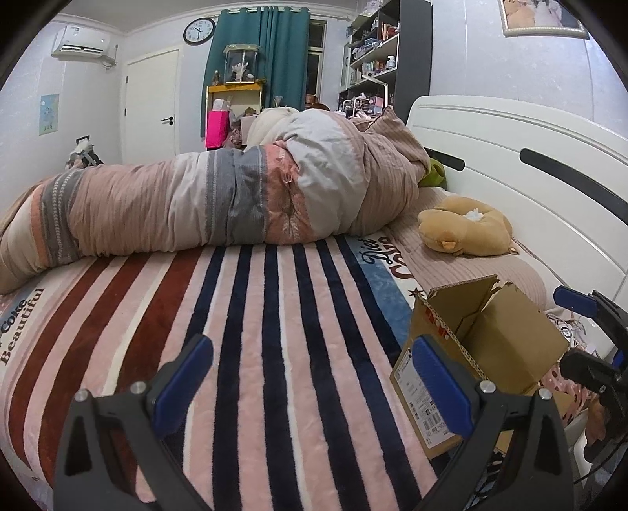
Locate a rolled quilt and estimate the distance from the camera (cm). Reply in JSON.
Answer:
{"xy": [220, 197], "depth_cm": 52.5}

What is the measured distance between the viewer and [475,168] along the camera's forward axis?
30.38 inches

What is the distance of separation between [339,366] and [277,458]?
17.2cm

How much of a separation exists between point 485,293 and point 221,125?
2.656 metres

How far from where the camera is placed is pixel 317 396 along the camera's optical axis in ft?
0.994

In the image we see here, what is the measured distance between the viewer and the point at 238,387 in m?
0.299

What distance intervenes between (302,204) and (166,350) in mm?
443

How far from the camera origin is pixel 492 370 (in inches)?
10.43

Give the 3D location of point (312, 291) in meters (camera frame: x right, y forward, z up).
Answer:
(-0.003, 0.505, -0.052)

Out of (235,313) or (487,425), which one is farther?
(235,313)

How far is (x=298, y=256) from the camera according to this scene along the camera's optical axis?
0.619 m

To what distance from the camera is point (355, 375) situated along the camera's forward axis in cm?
33.6

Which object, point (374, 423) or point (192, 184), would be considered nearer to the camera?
point (374, 423)

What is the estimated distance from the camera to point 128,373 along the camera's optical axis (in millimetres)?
270

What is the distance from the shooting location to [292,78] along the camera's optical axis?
2.141 meters

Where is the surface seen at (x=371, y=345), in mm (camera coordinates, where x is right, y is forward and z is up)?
(99, 390, -136)

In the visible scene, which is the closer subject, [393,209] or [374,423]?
[374,423]

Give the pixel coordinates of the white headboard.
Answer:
[510, 157]

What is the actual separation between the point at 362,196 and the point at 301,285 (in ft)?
0.893
